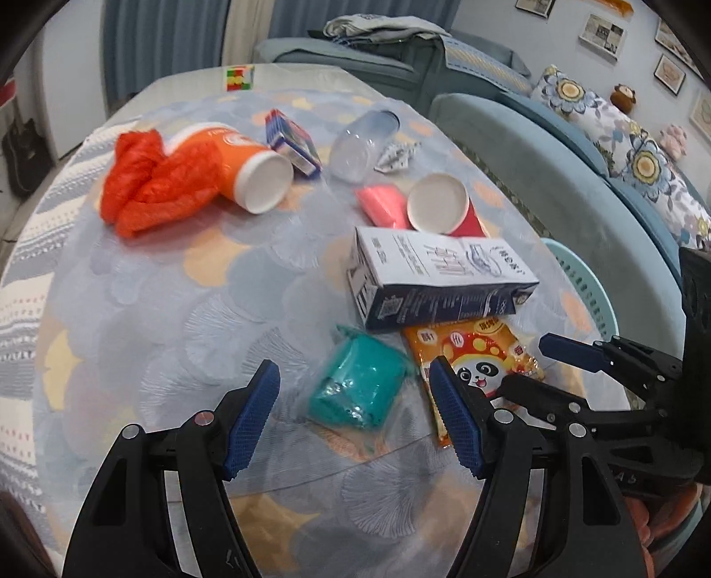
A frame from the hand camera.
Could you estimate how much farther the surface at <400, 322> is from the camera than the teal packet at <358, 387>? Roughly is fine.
3 cm
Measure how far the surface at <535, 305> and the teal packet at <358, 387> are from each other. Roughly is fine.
20 cm
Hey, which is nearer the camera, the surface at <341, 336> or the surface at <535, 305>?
the surface at <341, 336>
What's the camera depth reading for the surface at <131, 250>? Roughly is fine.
16 cm
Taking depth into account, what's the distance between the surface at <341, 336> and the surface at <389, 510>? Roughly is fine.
11 cm
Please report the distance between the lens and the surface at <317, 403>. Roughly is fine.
12 cm
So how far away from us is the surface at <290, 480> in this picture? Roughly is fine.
11 cm
